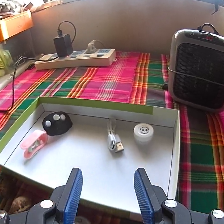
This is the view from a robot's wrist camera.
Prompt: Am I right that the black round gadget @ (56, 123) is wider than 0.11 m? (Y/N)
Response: N

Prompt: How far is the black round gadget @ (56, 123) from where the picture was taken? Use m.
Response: Roughly 0.243 m.

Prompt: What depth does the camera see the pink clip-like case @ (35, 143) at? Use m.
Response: Roughly 0.227 m.

